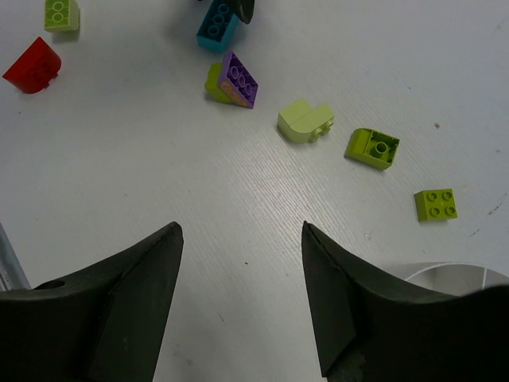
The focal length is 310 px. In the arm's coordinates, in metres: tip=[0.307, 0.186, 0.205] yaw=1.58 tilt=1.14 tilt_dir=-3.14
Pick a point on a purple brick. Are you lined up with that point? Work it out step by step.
Purple brick: at (237, 83)
Where the gripper would land, going straight down: (248, 256)
Offset right in the picture ≈ -0.013 m
Offset up in the picture ≈ 0.181 m
Picture right, in the arm's axes = (cos(yaw), sin(yaw)) = (cos(1.58), sin(1.58)) = (-0.009, 1.000)
Picture up, in the arm's axes = (-sin(yaw), cos(yaw)) = (-1.000, -0.009)
Move = offset right × picture right + offset up × picture up = -0.013 × (-0.009, 1.000) + 0.181 × (-1.000, -0.009) = (-0.181, -0.015) m
New position = tip + move = (0.307, 0.186) + (-0.181, -0.015) = (0.126, 0.171) m
Length of the move = √((-0.181)² + (-0.015)²) = 0.182 m
Lined up (within 0.02 m)? 0.182 ≥ 0.02, so no
